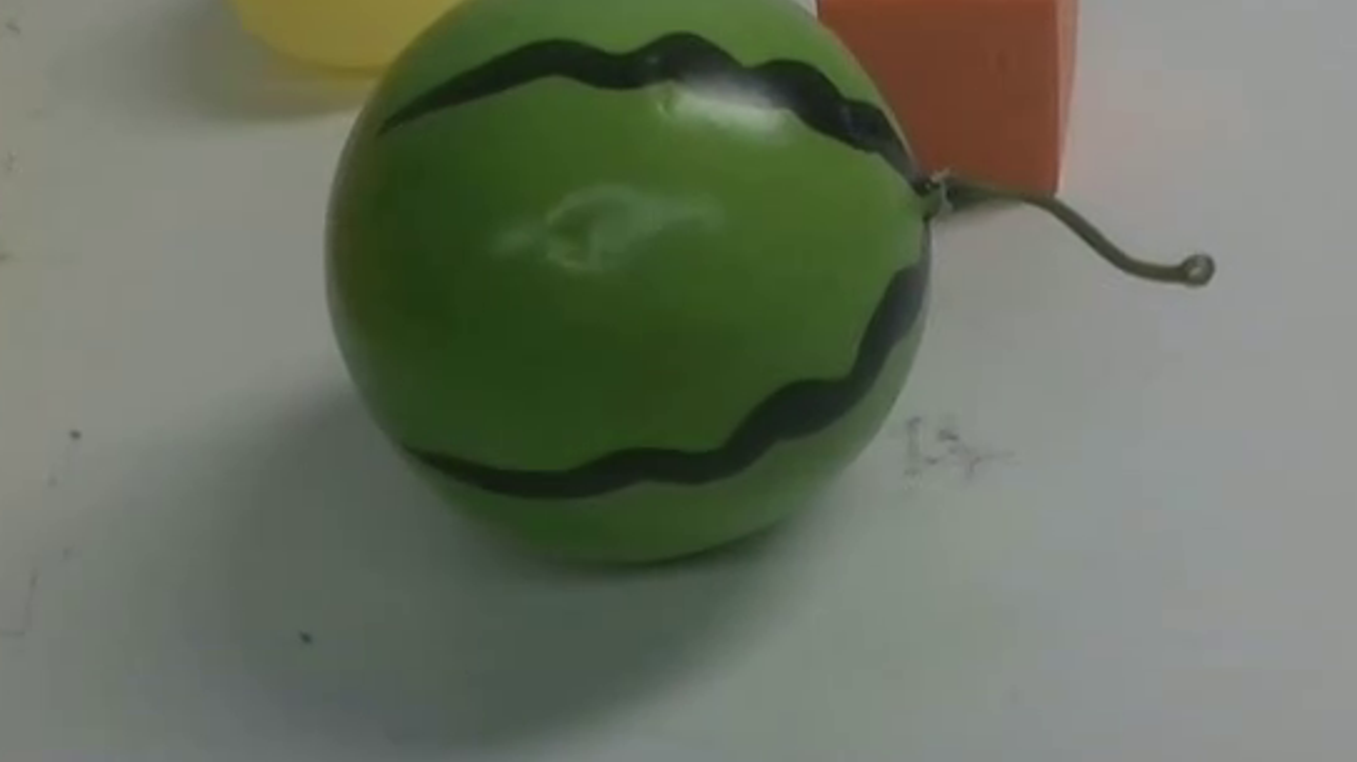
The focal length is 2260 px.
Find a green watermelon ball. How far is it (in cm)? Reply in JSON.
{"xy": [626, 191], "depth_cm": 25.5}
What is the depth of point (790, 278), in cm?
26.1
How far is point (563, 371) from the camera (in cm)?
25.9
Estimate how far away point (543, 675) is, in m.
0.293
